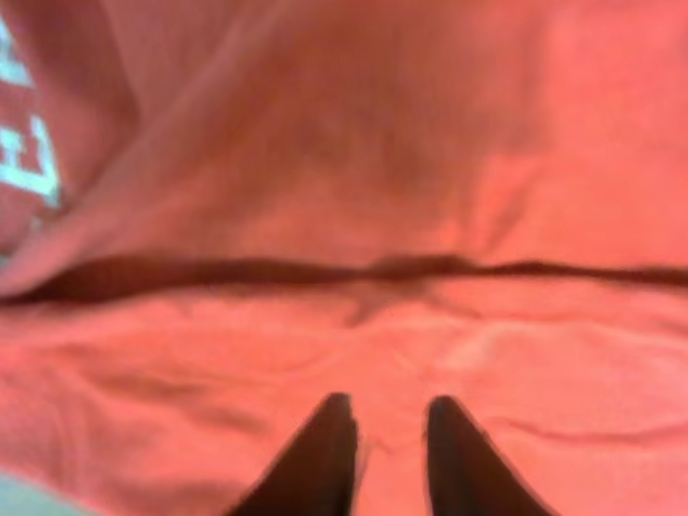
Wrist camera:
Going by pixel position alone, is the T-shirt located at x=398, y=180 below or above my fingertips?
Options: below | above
above

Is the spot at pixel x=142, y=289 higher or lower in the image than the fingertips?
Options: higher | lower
higher

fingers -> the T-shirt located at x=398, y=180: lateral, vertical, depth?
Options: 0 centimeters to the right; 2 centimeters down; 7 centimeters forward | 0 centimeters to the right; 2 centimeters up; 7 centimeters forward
0 centimeters to the right; 2 centimeters up; 7 centimeters forward

